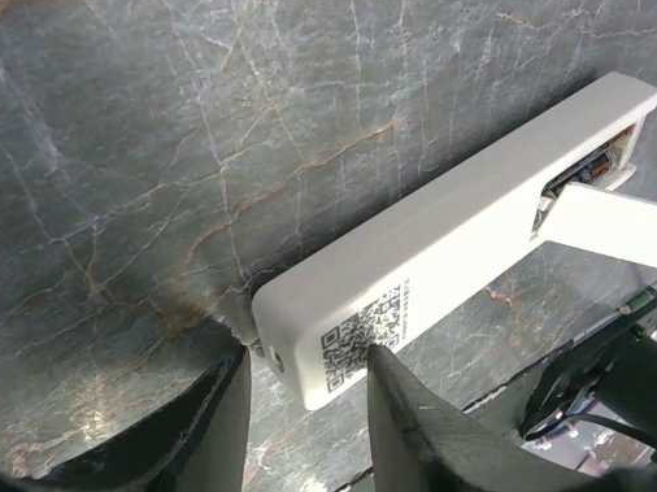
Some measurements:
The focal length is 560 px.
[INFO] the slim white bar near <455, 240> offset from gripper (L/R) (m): right: 0.039
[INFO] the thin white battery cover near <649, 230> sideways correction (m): right: 0.101
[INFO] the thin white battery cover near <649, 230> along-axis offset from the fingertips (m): 0.036
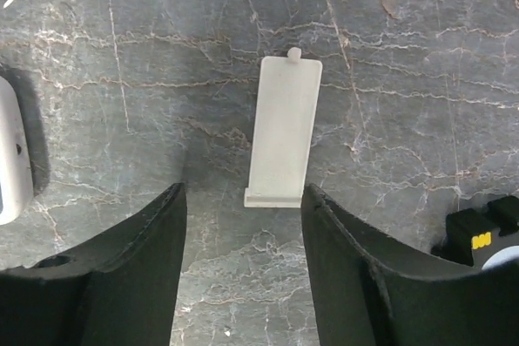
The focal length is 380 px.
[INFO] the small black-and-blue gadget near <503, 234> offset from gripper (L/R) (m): right: 0.115
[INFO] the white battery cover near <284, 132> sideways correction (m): right: 0.016
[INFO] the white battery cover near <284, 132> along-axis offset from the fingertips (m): 0.019
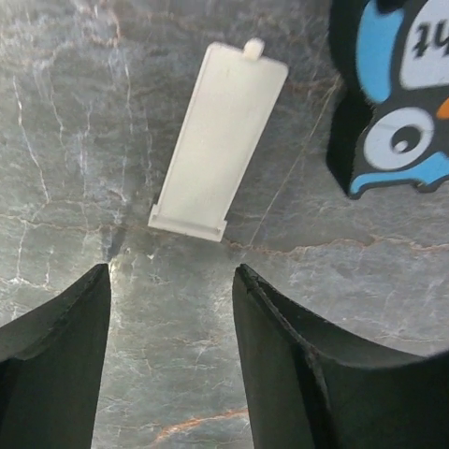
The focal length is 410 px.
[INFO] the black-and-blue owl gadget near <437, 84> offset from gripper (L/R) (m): right: 0.065
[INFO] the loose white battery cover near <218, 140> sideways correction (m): right: 0.015
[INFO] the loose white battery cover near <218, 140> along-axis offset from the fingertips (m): 0.018
